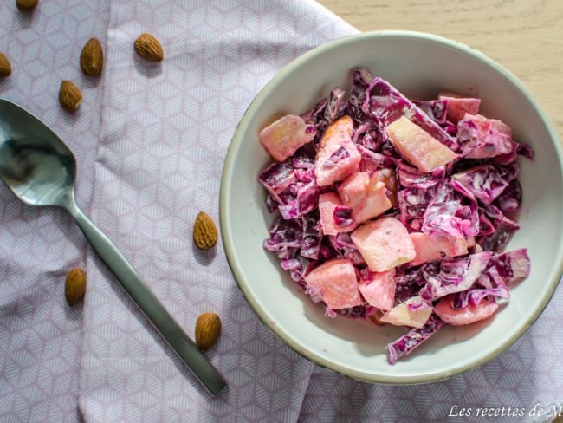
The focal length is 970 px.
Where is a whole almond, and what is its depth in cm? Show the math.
Position in the image: (92, 57)
Endpoints: (91, 74), (93, 37)
Apparent size = sqrt((93 - 91)^2 + (74 - 37)^2) = 37 px
True size: about 2.2 cm
Depth = focal length * true size / apparent size = 970 * 2.2 / 37 = 57.7 cm
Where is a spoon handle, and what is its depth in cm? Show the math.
Position in the image: (150, 305)
Endpoints: (70, 204), (219, 390)
Apparent size = sqrt((219 - 70)^2 + (390 - 204)^2) = 238 px
True size: about 13.5 cm
Depth = focal length * true size / apparent size = 970 * 13.5 / 238 = 55.0 cm
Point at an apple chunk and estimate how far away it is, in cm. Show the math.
Position in the image: (418, 146)
Endpoints: (389, 125), (446, 164)
Apparent size = sqrt((446 - 389)^2 + (164 - 125)^2) = 69 px
True size: about 3.4 cm
Depth = focal length * true size / apparent size = 970 * 3.4 / 69 = 47.8 cm
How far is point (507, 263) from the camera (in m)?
0.493
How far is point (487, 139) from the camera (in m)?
0.482
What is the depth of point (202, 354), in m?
0.545
